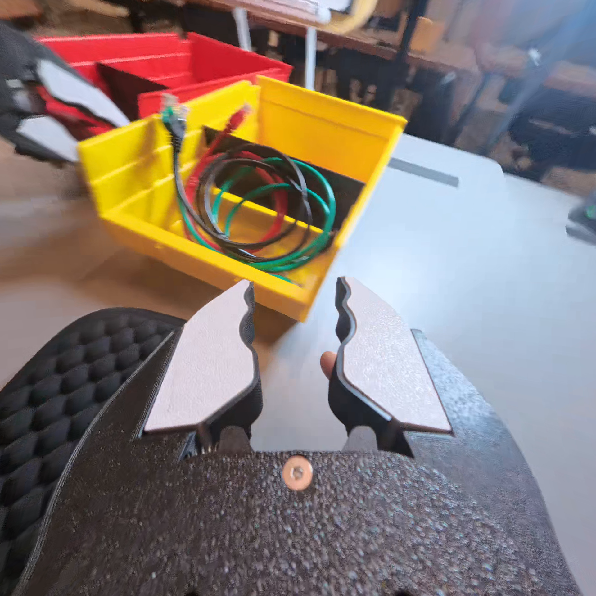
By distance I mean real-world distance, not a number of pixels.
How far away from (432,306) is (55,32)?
112.3 centimetres

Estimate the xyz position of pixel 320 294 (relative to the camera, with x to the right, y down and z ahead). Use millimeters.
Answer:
(24, -4, 264)

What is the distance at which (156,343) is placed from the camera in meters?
0.191

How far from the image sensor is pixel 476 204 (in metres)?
0.422

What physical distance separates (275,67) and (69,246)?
0.397m

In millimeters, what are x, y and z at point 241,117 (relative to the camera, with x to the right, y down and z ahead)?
(-58, -186, 259)

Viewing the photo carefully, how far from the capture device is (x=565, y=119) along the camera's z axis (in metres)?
1.491

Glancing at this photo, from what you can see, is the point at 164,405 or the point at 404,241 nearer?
the point at 164,405

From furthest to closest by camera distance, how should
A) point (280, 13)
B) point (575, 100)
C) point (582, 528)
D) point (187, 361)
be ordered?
point (575, 100), point (280, 13), point (582, 528), point (187, 361)

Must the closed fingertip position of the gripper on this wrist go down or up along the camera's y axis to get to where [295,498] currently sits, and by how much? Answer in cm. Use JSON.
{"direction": "down", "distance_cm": 4.5}

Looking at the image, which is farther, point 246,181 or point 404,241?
point 404,241

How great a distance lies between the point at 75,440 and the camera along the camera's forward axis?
15.0cm

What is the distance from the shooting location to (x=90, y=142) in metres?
0.190

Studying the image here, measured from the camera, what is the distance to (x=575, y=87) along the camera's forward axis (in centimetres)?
109.7

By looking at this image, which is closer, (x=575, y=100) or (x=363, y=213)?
(x=363, y=213)

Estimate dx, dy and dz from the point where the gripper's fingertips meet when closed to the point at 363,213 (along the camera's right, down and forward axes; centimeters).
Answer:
(9.6, -11.4, 21.8)

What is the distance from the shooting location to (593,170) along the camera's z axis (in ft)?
4.814

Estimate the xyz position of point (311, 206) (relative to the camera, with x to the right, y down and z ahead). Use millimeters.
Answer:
(15, -103, 283)

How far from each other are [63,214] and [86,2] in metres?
6.328

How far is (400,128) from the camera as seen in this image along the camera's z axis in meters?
0.305

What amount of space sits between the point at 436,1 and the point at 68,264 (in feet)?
9.879

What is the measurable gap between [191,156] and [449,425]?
0.326 metres

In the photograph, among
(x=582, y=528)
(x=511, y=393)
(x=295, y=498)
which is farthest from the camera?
(x=511, y=393)

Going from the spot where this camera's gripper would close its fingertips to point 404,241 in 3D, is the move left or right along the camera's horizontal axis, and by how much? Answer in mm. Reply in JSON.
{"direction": "right", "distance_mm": 144}

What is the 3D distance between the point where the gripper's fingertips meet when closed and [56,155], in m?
0.321

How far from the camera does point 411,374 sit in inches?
2.95

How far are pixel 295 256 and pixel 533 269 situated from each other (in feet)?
1.101
